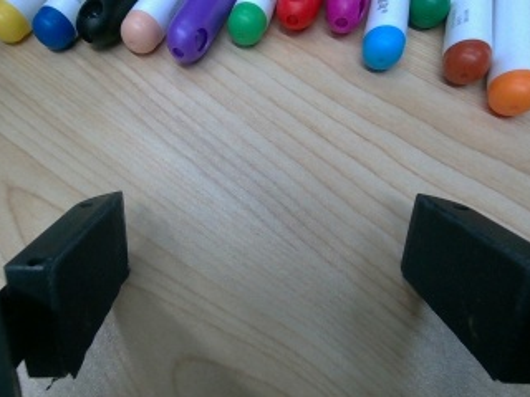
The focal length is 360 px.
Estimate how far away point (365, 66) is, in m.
0.14
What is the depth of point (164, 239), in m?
0.11
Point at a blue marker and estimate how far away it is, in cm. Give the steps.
Location: (386, 20)
Edges: (365, 32), (405, 37)
Size in pixels = sqrt((405 - 365)^2 + (37 - 32)^2) = 40 px
Real size ≈ 1.4 cm
Depth = focal length * real size / size in pixels = 360 * 1.4 / 40 = 12.6 cm
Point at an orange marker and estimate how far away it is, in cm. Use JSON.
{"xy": [515, 83], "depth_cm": 11.7}
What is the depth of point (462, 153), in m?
0.12
